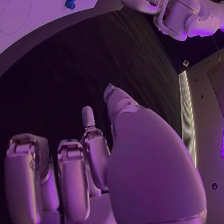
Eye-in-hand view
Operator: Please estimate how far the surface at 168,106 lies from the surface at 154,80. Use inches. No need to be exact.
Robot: Roughly 18 inches.
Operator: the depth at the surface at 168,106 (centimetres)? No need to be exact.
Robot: That's 162 centimetres.
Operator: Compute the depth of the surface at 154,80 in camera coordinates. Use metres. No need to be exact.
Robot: 1.48 metres.
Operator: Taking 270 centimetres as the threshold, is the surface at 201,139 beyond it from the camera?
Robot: nope
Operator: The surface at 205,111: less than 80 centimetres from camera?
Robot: nope
